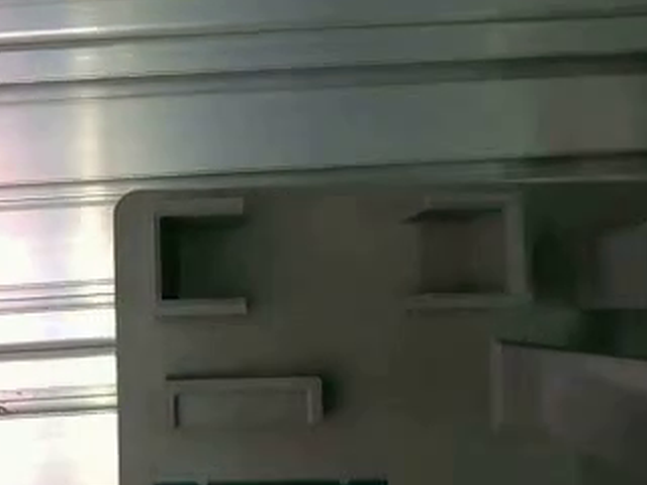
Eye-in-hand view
what is distance between the spot at pixel x=320, y=128 and the grey plastic tray at pixel x=429, y=382
I need it in millimetres. A rough figure will do. Reply in plain English.
Straight line: 106 mm.
Depth to the grey plastic tray at pixel x=429, y=382, please. I need it in millimetres. A rough figure will do. Reply in plain English.
It's about 308 mm away.
What's nearer the camera in this picture, the spot at pixel x=449, y=57 or the spot at pixel x=160, y=310? Reply in plain English.
The spot at pixel x=160, y=310.
What is the depth value of the spot at pixel x=320, y=128 in millimetres? A rough figure will do. Reply in plain English.
About 316 mm from the camera.
